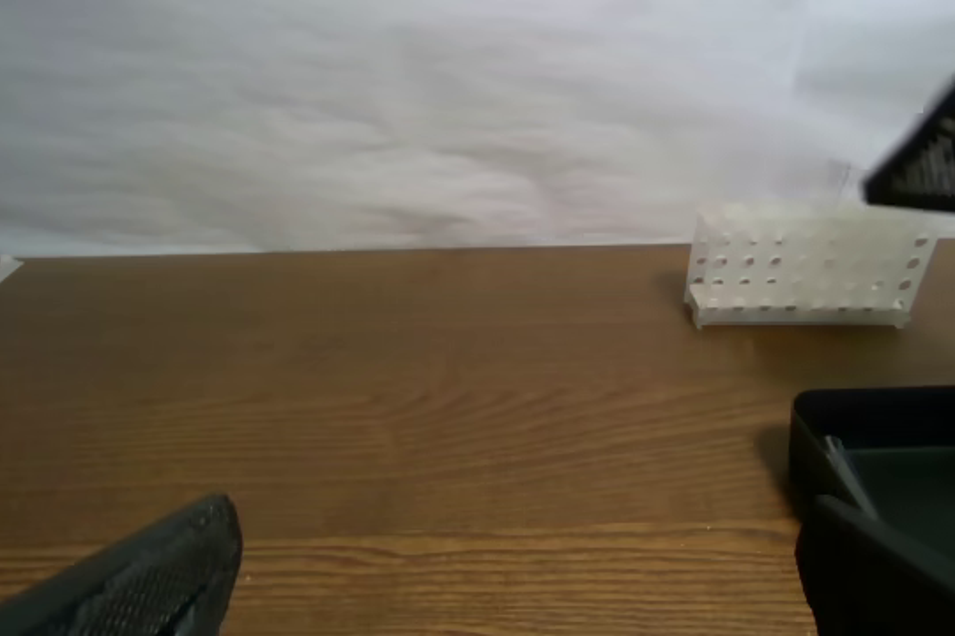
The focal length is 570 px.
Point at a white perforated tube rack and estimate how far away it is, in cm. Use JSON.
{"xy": [807, 265], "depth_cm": 46.1}
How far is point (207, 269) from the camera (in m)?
0.60
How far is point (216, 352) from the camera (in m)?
0.47
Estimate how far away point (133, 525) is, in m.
0.32
